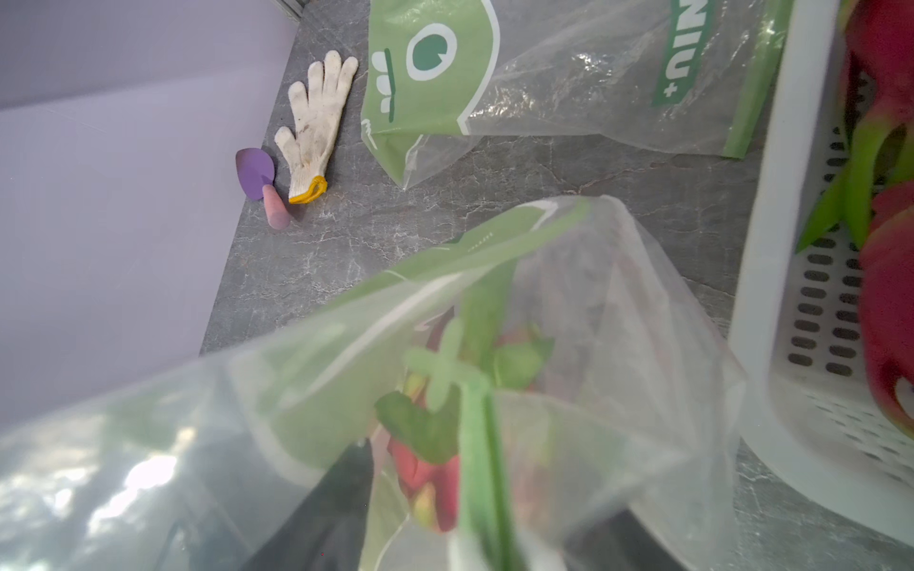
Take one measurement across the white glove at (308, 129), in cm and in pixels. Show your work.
Actual size ≈ 22.2 cm
Edges: (290, 203), (329, 51)
Size in the image = sqrt((329 - 290)^2 + (203 - 51)^2) = 157 px
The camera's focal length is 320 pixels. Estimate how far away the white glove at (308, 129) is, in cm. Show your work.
Distance = focal length * actual size / size in the image = 320 * 22.2 / 157 = 45.2 cm
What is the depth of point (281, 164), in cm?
49.2
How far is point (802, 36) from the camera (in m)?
0.13
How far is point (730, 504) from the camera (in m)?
0.19
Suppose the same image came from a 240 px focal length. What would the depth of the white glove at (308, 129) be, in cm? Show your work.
Distance = focal length * actual size / size in the image = 240 * 22.2 / 157 = 33.9 cm
